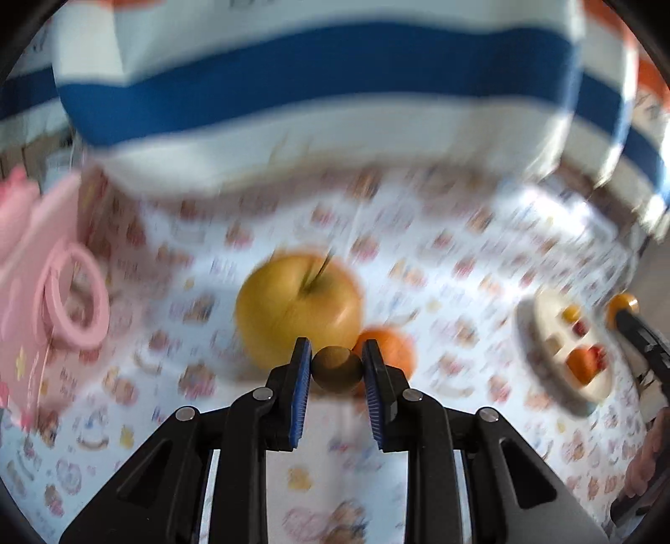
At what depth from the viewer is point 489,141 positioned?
0.401ft

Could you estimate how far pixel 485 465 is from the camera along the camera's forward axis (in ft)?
0.148

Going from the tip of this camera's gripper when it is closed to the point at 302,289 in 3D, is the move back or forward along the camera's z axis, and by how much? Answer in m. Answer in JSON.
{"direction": "forward", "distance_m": 0.028}

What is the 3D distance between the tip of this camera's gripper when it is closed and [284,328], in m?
0.030

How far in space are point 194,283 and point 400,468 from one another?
25.2cm

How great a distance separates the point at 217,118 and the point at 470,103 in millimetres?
169

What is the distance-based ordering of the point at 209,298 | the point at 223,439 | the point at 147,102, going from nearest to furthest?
1. the point at 223,439
2. the point at 147,102
3. the point at 209,298

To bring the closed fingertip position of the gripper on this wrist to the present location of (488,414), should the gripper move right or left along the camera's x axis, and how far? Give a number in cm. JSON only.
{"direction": "right", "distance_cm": 4.9}

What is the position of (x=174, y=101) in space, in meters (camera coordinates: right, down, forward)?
(-0.108, -0.121, 0.117)

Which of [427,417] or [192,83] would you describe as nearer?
[427,417]

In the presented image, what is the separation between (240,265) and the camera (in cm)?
26.0

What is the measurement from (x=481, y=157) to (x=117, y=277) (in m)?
0.378

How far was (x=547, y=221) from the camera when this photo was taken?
8.93 inches

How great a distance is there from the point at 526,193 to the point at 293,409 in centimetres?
30.2

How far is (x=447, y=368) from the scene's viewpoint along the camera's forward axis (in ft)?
0.681

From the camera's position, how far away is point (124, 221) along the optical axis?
221 mm

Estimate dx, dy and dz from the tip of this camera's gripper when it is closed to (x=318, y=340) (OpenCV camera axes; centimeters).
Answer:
(-0.9, 0.0, 1.2)

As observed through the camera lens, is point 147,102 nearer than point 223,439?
No

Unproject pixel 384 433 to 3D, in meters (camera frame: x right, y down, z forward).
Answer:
(0.015, 0.047, 0.067)

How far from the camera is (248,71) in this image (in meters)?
0.119

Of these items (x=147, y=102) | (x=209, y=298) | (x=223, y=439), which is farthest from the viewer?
(x=209, y=298)

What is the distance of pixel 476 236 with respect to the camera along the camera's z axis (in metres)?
0.252

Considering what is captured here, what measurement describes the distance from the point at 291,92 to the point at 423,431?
0.181 meters

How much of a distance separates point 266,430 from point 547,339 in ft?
1.052

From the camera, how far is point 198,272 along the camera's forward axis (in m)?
0.250

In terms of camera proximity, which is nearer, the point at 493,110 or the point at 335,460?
the point at 493,110

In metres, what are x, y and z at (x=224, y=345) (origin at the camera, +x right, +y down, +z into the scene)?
(-0.089, 0.054, 0.192)
